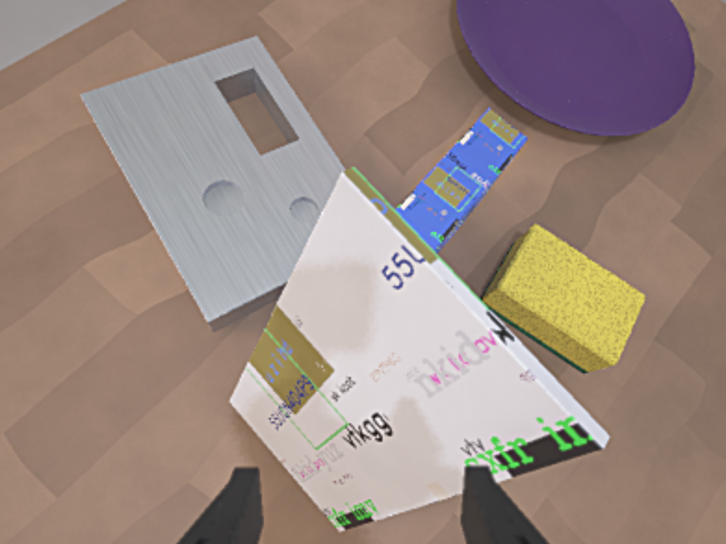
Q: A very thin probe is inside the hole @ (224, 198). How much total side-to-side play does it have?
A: 27 millimeters
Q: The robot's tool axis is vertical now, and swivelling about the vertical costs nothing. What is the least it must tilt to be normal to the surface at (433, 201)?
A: 0°
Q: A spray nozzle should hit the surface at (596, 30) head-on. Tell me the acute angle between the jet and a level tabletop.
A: 90°
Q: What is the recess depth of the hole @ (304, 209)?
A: 5 millimeters
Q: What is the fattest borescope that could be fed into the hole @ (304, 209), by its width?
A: 20 millimeters
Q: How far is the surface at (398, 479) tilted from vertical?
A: 18°
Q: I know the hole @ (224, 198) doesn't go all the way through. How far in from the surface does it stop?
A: 6 millimeters
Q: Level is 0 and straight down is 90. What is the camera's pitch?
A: 66°
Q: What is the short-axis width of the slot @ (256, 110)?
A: 32 millimeters
